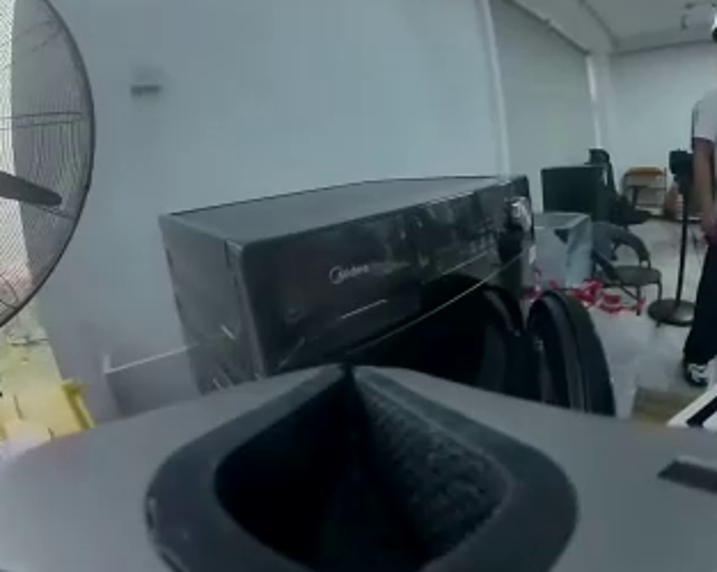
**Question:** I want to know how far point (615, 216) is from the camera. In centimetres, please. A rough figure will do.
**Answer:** Approximately 325 cm.

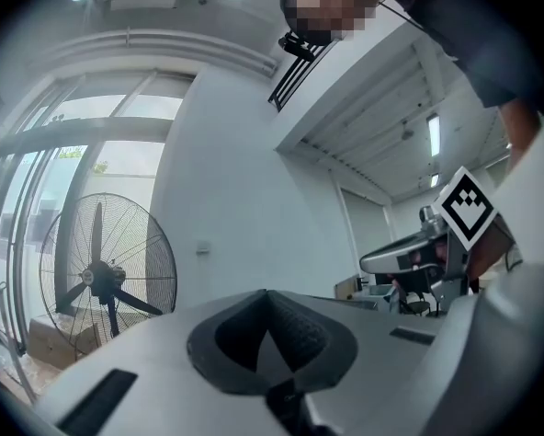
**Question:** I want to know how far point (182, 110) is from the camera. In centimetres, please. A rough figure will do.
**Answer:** Approximately 116 cm.

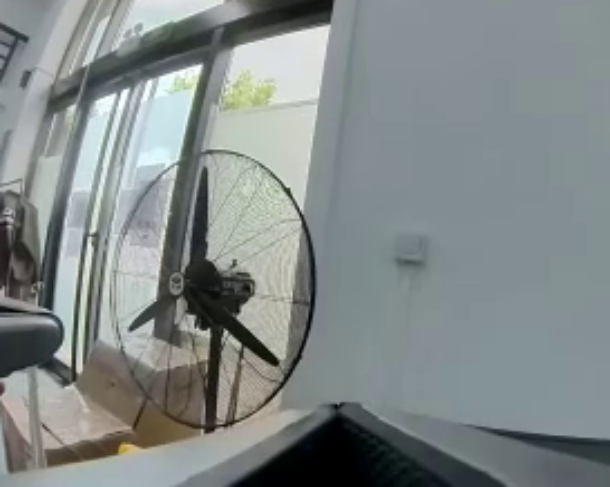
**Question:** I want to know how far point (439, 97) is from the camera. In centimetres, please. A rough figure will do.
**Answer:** Approximately 104 cm.

